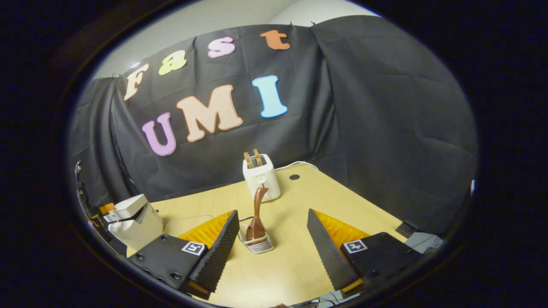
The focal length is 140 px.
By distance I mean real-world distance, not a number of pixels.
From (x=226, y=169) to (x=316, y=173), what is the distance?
1.812ft

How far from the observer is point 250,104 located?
2.565ft

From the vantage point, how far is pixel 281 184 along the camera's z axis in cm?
68.9

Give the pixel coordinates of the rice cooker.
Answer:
(132, 220)

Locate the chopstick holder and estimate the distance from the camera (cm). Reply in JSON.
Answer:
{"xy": [256, 244], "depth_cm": 29.1}

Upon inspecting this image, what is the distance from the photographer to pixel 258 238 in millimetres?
290

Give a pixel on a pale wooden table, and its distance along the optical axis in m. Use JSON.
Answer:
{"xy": [300, 256], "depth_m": 0.276}

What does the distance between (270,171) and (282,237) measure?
0.280 meters

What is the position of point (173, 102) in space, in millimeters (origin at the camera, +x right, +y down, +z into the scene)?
(-636, -392, 633)

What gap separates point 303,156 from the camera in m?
0.875

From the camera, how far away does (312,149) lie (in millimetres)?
868

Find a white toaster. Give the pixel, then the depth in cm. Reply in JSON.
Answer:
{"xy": [261, 177], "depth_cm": 51.7}

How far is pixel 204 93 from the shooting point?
68.1 centimetres

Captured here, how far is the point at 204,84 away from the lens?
2.187 ft

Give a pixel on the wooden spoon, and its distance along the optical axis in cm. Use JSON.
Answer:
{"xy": [257, 211], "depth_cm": 34.8}

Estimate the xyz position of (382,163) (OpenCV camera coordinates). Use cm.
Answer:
(63.8, 4.0, 61.8)

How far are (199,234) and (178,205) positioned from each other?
76.0 cm

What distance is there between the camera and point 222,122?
763mm

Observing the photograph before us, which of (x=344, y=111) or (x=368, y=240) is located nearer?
(x=368, y=240)

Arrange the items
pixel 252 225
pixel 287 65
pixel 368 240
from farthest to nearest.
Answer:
pixel 287 65 > pixel 252 225 > pixel 368 240

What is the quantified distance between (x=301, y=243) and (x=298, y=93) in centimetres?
87.9

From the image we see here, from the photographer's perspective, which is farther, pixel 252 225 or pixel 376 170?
pixel 376 170
